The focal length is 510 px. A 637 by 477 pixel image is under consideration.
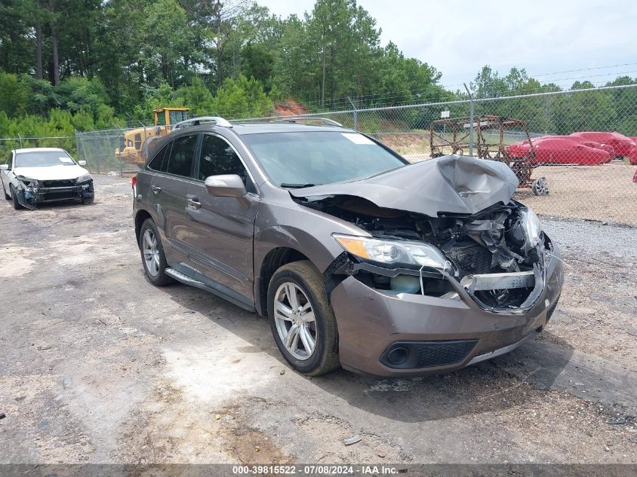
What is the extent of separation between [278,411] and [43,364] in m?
2.02

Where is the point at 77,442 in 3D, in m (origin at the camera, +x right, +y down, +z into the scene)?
(-1.33, 1.13, 2.83)

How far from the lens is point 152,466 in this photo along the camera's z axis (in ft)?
8.54

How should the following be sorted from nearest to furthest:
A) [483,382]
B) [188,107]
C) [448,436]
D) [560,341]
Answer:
[448,436], [483,382], [560,341], [188,107]

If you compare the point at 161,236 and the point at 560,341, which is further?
the point at 161,236

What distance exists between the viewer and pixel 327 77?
180ft

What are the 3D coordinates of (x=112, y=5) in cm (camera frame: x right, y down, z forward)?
(-1942, -2202, 4826)

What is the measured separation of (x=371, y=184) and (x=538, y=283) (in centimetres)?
123

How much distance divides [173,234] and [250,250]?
1.59 m

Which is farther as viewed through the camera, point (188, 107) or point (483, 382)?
point (188, 107)

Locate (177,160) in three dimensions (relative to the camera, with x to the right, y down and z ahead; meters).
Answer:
(-1.43, -0.79, 5.20)

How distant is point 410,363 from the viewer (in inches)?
116

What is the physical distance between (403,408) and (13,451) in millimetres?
2186

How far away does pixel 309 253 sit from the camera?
323cm

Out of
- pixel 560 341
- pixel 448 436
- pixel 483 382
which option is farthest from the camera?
pixel 560 341

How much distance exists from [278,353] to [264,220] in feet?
3.38

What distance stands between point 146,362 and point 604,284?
14.9 feet

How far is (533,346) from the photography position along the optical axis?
3862 millimetres

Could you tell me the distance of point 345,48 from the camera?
5447 centimetres

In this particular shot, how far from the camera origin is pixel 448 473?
246cm

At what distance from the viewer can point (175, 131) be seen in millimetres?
5525

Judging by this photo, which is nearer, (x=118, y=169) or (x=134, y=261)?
(x=134, y=261)

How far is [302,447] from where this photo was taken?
2703 mm
